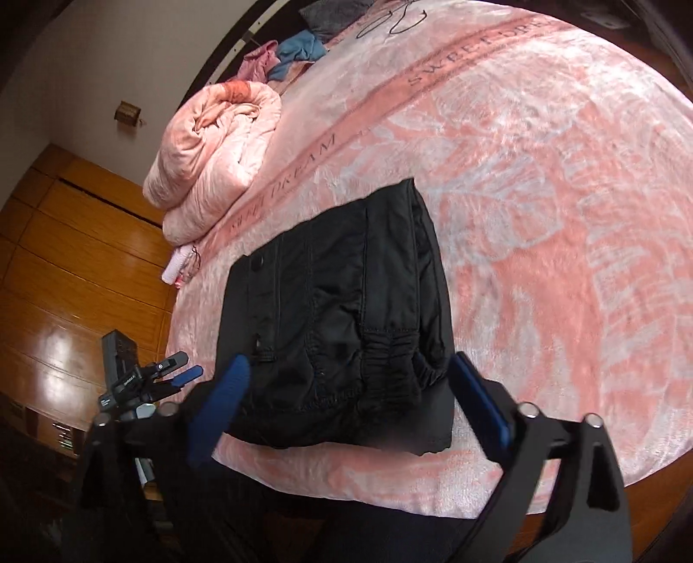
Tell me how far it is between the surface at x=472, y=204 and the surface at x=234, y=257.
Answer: 548 millimeters
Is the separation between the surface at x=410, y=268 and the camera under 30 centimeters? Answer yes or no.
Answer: yes
